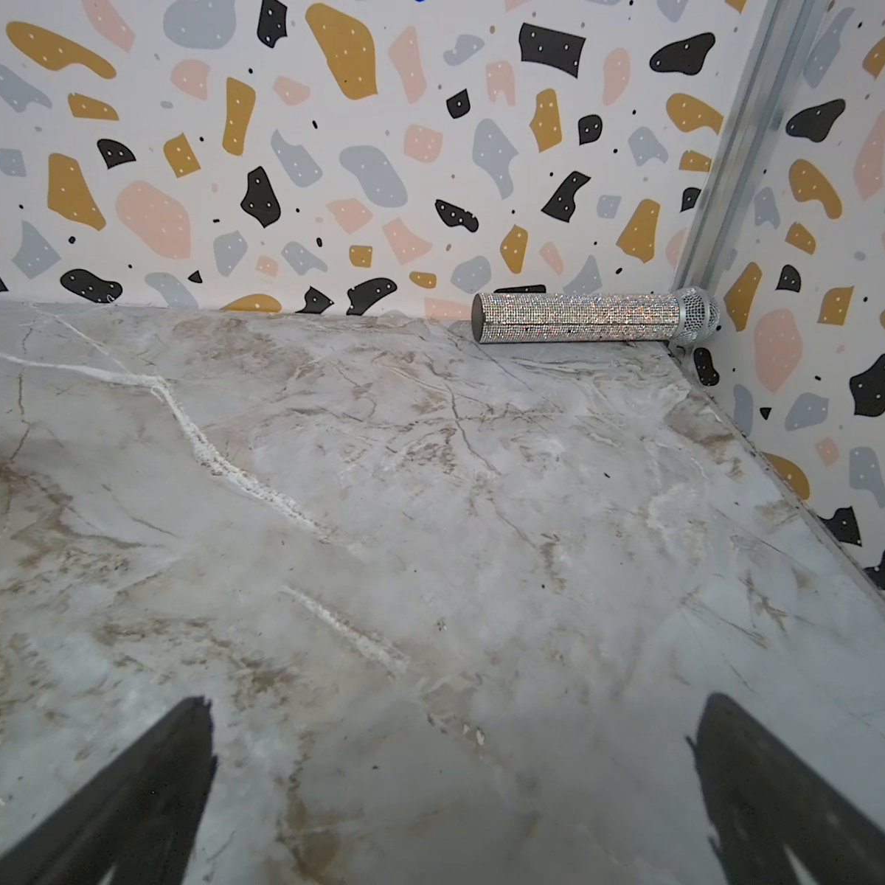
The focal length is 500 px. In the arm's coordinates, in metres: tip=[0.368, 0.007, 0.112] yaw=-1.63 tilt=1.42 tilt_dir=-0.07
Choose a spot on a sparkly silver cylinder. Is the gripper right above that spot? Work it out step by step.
Sparkly silver cylinder: at (587, 316)
Spot straight below the gripper: below the image
Error right in the image ≈ 0.121 m
Error up in the image ≈ 0.348 m
Image right, in the arm's axes = (cos(yaw), sin(yaw)) = (cos(-1.63), sin(-1.63)) = (-0.059, -0.998)
Image up, in the arm's axes = (-sin(yaw), cos(yaw)) = (0.998, -0.059)
Move = error right × image right + error up × image up = 0.121 × (-0.059, -0.998) + 0.348 × (0.998, -0.059) = (0.340, -0.141) m
New position = tip + move = (0.368, 0.007) + (0.340, -0.141) = (0.708, -0.134) m
Distance to move = √(0.340² + (-0.141)²) = 0.368 m
Lined up (within 0.02 m)? 0.368 ≥ 0.02, so no
